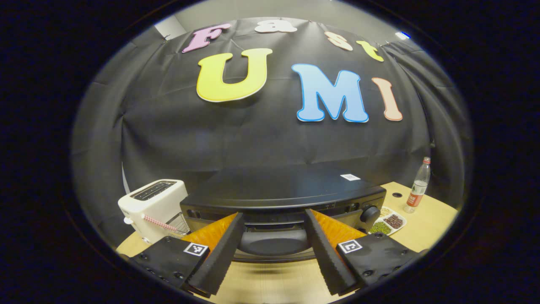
Q1. In the actual world, the spot at pixel (252, 163) is how far from the spot at pixel (299, 59) (metres)?
A1. 0.587m.

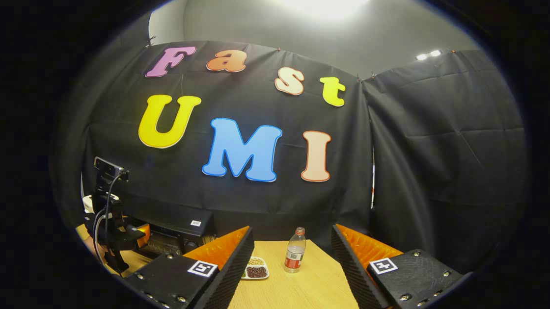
Q2. In the actual world, the spot at pixel (363, 160) is how far from the oven at (176, 230) (metres)?
A2. 0.951m.

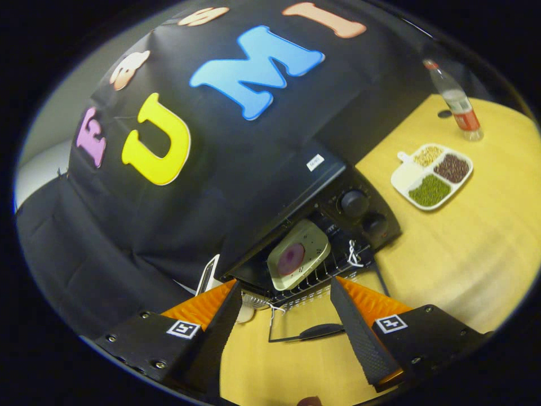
Q3. In the actual world, the black electric oven at (291, 192) is how far from the spot at pixel (428, 197) (metres)?
A3. 0.247m.

